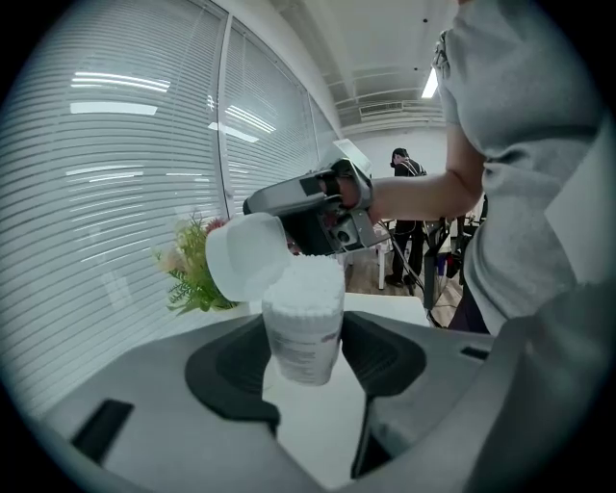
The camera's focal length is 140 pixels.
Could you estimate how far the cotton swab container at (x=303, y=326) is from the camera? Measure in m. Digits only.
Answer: 0.065
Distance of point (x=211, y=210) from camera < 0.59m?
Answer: Yes
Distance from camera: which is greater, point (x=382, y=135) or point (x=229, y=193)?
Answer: point (x=382, y=135)
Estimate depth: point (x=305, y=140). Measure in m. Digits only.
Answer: 1.122
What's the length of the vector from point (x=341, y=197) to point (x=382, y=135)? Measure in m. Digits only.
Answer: 4.202
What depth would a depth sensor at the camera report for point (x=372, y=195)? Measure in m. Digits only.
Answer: 0.169
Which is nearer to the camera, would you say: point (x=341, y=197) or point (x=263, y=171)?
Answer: point (x=341, y=197)
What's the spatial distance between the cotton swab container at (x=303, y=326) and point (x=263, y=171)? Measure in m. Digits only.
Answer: 0.750
